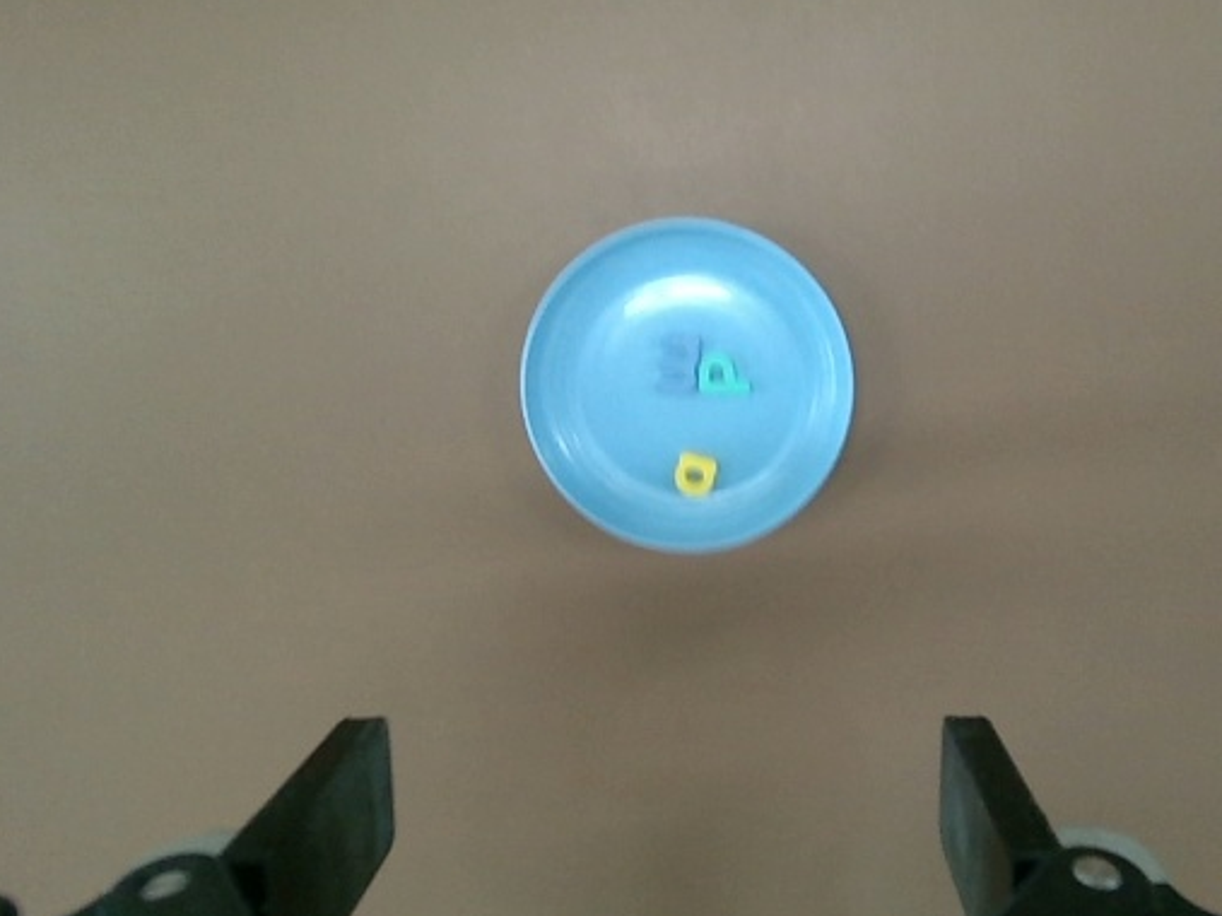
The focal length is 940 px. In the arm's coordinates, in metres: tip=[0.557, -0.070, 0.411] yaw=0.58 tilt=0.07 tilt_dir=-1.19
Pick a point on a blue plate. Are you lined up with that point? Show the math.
Blue plate: at (685, 350)
Spot straight below the gripper: (720, 382)
Offset right in the image ≈ -0.021 m
Offset up in the image ≈ 0.020 m
Image right, in the arm's axes = (cos(yaw), sin(yaw)) = (cos(0.58), sin(0.58)) = (0.836, 0.548)
Image up, in the arm's axes = (-sin(yaw), cos(yaw)) = (-0.548, 0.836)
Move = offset right × image right + offset up × image up = -0.021 × (0.836, 0.548) + 0.020 × (-0.548, 0.836) = (-0.029, 0.005) m
Goal = tip + move = (0.557, -0.070) + (-0.029, 0.005) = (0.528, -0.065) m
Length of the move = √((-0.029)² + 0.005²) = 0.029 m
Lined up (within 0.02 m)? 0.029 ≥ 0.02, so no
